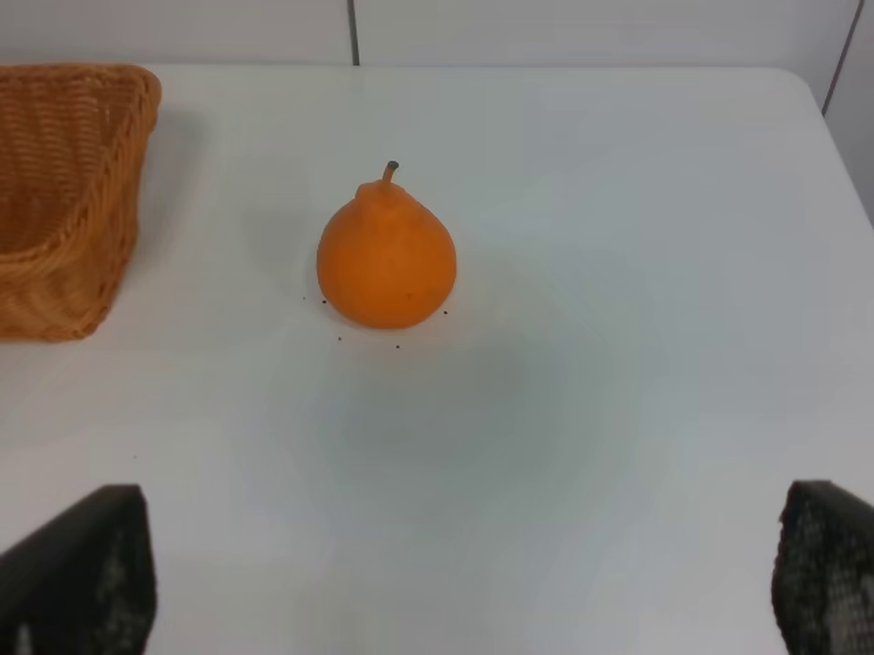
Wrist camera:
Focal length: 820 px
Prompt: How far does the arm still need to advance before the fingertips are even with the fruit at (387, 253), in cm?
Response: 33.8 cm

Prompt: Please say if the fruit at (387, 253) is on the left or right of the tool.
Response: left

